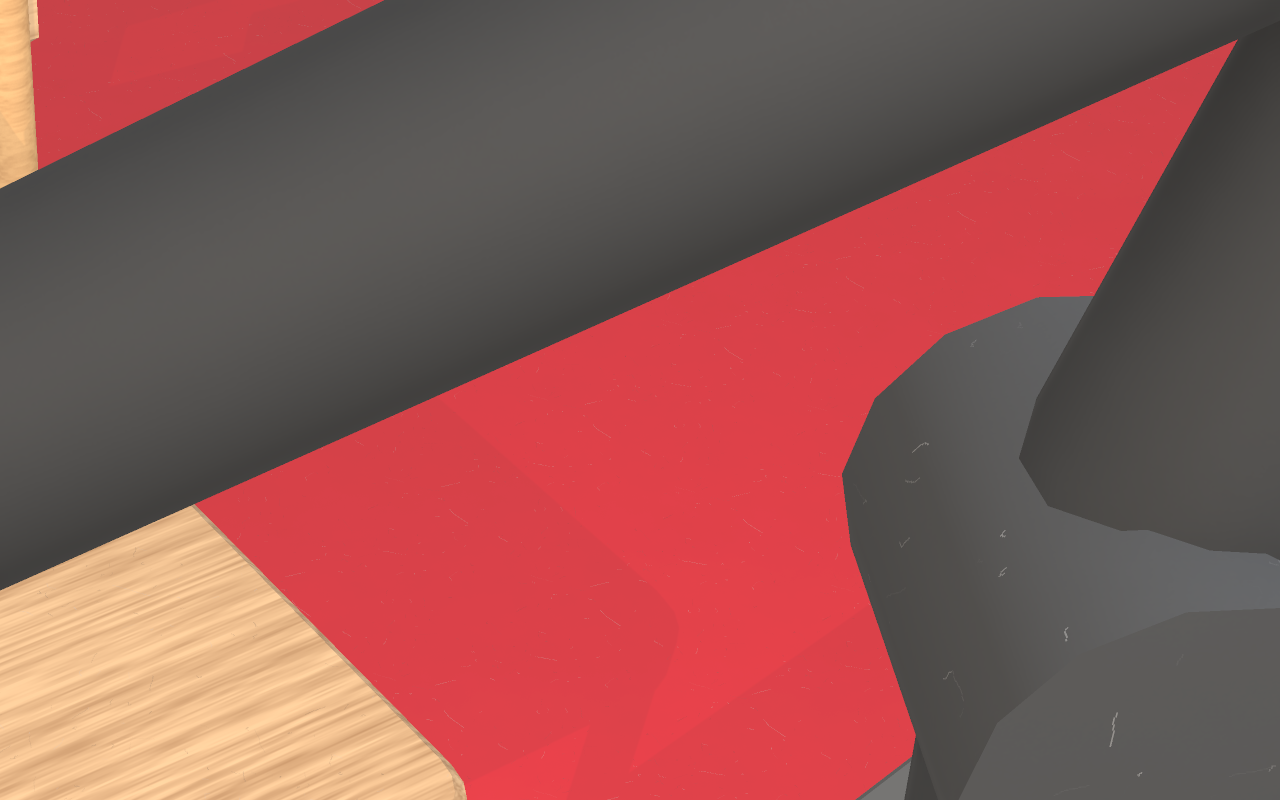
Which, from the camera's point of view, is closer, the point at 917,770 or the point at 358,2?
the point at 917,770

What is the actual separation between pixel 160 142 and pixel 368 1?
8.158 ft

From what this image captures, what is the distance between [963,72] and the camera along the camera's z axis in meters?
0.373

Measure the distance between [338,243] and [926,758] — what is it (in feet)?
0.421

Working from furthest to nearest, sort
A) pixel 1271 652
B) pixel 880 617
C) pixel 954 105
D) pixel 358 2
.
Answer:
pixel 358 2 → pixel 880 617 → pixel 1271 652 → pixel 954 105

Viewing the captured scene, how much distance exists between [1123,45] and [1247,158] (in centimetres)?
3.4

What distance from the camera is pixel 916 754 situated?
1.567ft

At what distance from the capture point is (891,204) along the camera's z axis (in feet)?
8.604

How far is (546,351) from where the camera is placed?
7.866 feet

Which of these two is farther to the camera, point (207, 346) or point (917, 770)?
point (917, 770)

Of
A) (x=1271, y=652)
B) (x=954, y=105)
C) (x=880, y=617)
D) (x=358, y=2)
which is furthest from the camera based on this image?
(x=358, y=2)

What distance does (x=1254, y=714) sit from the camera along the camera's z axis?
0.418 m

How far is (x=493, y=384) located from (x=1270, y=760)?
194.3 cm

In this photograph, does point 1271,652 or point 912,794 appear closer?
point 1271,652

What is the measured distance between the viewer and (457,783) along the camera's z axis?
133.2 centimetres

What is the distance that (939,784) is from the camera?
435 millimetres

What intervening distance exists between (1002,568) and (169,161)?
0.136 metres

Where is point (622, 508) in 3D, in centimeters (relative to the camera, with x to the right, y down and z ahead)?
(-1.4, 8.5, 223.6)

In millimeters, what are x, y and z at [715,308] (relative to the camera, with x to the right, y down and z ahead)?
(65, -79, 2467)

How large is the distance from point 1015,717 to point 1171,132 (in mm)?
2419

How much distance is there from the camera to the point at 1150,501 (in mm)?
415

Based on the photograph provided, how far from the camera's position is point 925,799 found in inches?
18.49

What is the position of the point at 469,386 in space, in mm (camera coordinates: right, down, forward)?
(-140, -11, 2350)
